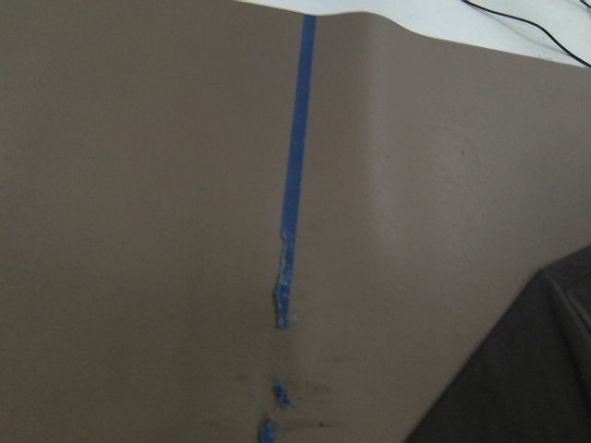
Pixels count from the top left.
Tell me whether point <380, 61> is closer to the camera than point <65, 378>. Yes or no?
No.
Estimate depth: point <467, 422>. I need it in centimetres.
20.6
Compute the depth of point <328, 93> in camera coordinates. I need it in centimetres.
27.8
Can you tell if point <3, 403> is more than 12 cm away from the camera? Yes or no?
Yes.
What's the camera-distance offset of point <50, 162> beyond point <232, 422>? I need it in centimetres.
3.6
